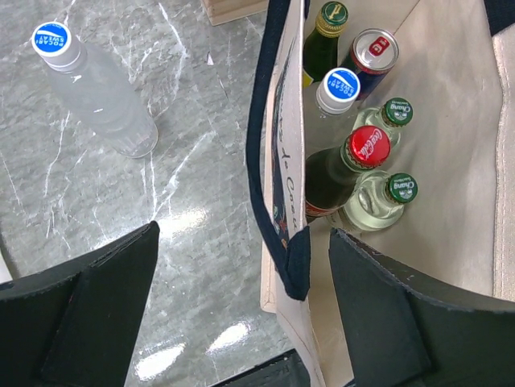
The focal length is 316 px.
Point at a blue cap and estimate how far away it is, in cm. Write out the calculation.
Position in the image: (51, 38)
Edges: (33, 37), (69, 37)
Apparent size = 69 − 33 = 36 px
Physical size ≈ 2.6 cm
Depth = focal length × physical size / apparent size = 316 × 2.6 / 36 = 22.8 cm
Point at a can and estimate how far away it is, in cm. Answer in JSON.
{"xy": [374, 52], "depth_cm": 33.6}
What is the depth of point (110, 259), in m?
0.101
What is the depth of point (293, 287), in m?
0.168
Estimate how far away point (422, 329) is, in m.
0.066
